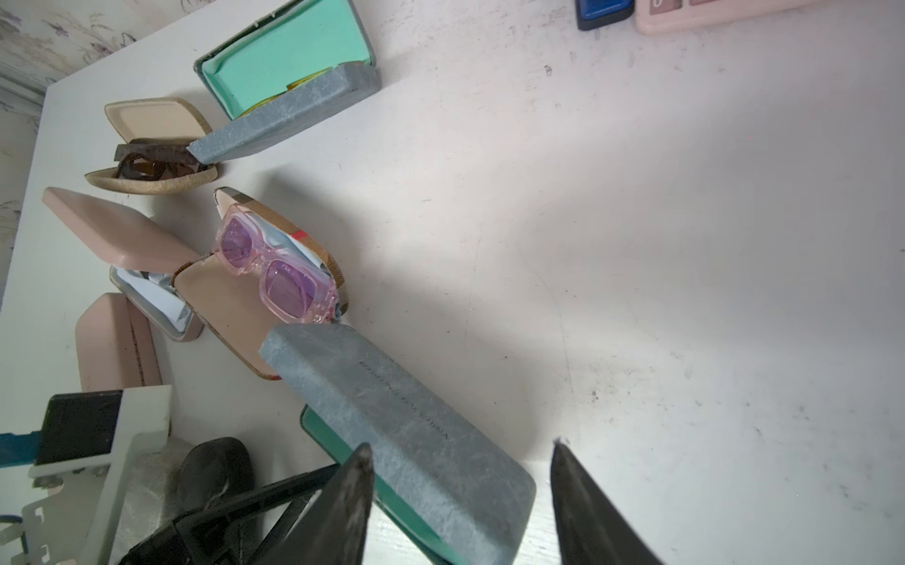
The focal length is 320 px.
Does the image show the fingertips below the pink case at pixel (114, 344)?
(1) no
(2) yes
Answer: (2)
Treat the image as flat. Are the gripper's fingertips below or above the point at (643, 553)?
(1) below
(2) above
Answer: (2)
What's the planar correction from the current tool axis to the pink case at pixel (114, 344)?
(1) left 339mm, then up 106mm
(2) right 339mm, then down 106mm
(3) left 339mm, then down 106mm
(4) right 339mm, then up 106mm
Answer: (3)
